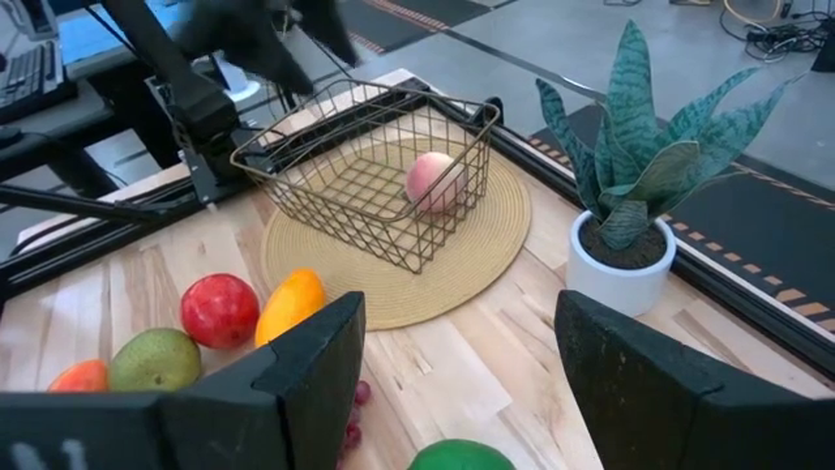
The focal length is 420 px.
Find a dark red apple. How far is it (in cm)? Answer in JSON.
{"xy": [218, 306], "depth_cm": 44.6}
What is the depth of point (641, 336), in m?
0.077
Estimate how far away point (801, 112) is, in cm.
189.8
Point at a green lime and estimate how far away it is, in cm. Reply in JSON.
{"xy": [457, 449], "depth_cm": 31.3}
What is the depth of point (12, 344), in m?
0.554
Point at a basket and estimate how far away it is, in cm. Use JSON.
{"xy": [332, 167], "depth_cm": 70.8}
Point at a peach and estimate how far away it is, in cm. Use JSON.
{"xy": [433, 162], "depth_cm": 54.0}
